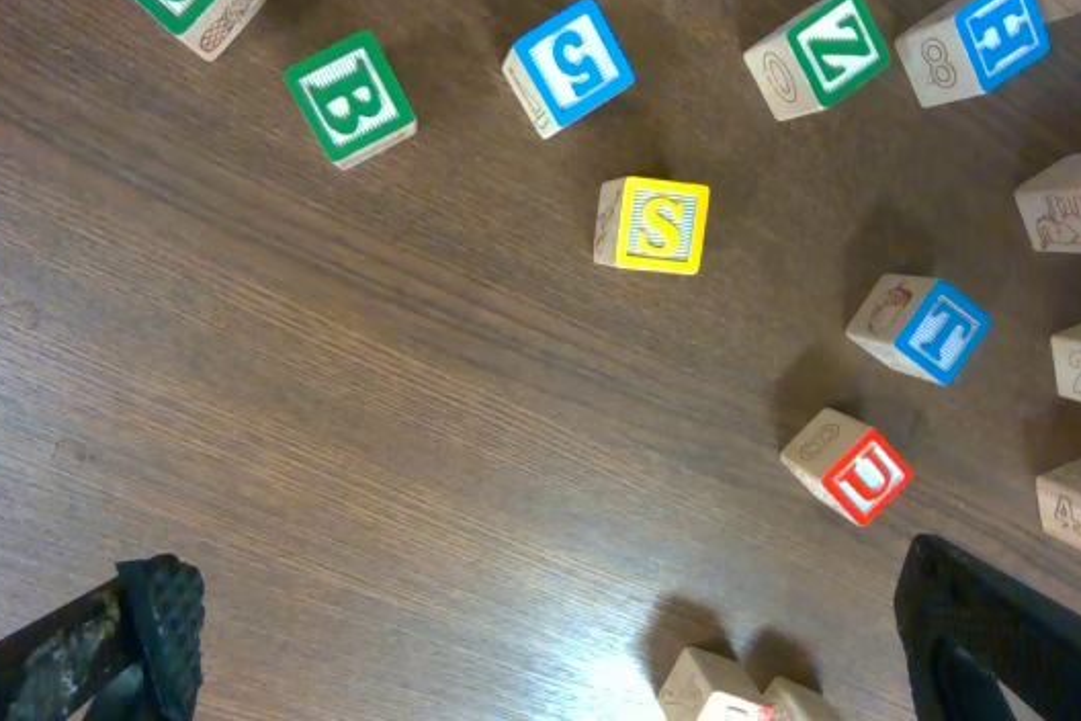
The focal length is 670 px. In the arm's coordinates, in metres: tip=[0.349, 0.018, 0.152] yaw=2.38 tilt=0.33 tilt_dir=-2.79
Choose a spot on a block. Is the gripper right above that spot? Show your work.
Block: pixel (566, 68)
Going straight down, the gripper lands at: (462, 374)
Offset right in the picture ≈ 0.031 m
Offset up in the picture ≈ 0.104 m
Picture right, in the arm's axes = (cos(yaw), sin(yaw)) = (cos(2.38), sin(2.38)) = (-0.724, 0.690)
Picture up, in the arm's axes = (-sin(yaw), cos(yaw)) = (-0.690, -0.724)
Move = offset right × picture right + offset up × picture up = 0.031 × (-0.724, 0.690) + 0.104 × (-0.690, -0.724) = (-0.094, -0.054) m
Target = tip + move = (0.349, 0.018) + (-0.094, -0.054) = (0.255, -0.036) m
Length of the move = √((-0.094)² + (-0.054)²) = 0.108 m
Lined up (within 0.02 m)? 0.108 ≥ 0.02, so no
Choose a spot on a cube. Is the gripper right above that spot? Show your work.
Cube: pixel (822, 56)
Going straight down, the gripper lands at: (462, 374)
Offset right in the picture ≈ 0.119 m
Offset up in the picture ≈ 0.113 m
Picture right, in the arm's axes = (cos(yaw), sin(yaw)) = (cos(2.38), sin(2.38)) = (-0.724, 0.690)
Picture up, in the arm's axes = (-sin(yaw), cos(yaw)) = (-0.690, -0.724)
Move = offset right × picture right + offset up × picture up = 0.119 × (-0.724, 0.690) + 0.113 × (-0.690, -0.724) = (-0.164, 0.000) m
Target = tip + move = (0.349, 0.018) + (-0.164, 0.000) = (0.185, 0.018) m
Length of the move = √((-0.164)² + 0.000²) = 0.164 m
Lined up (within 0.02 m)? 0.164 ≥ 0.02, so no
